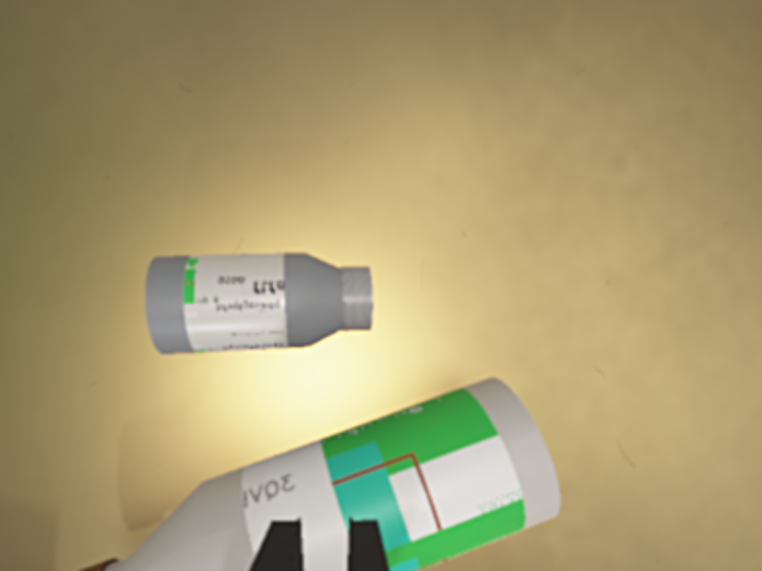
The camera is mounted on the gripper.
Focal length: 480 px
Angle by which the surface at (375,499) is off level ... 19°
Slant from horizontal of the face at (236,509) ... 46°
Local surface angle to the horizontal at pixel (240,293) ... 6°
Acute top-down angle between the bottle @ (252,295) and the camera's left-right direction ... 3°
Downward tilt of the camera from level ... 80°
